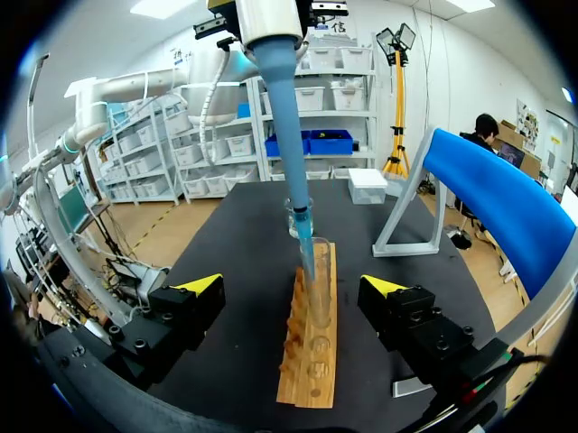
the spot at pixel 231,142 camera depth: 1.88 m.
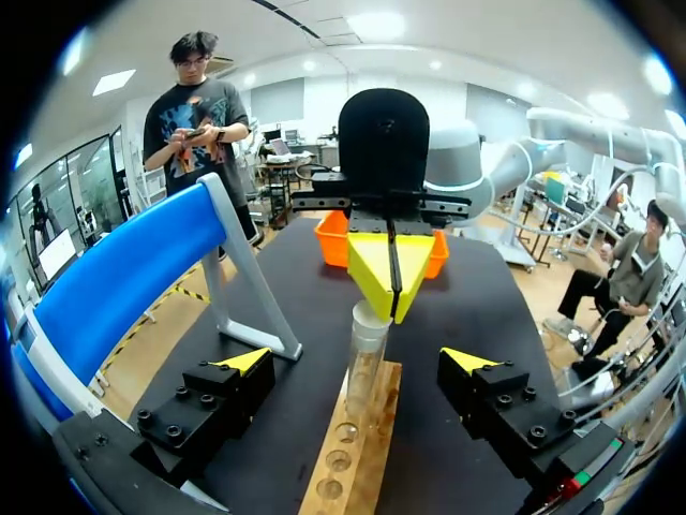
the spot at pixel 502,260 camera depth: 0.58 m.
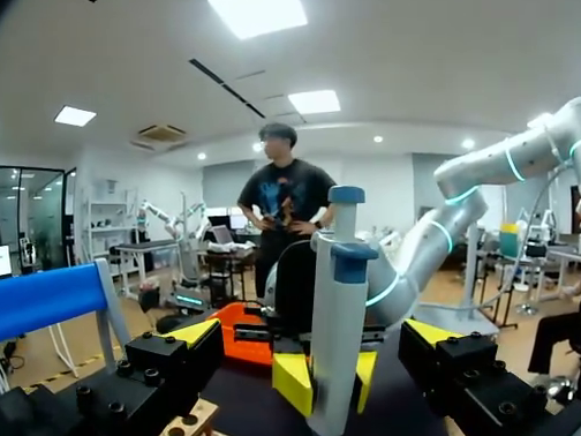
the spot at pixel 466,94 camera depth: 2.15 m.
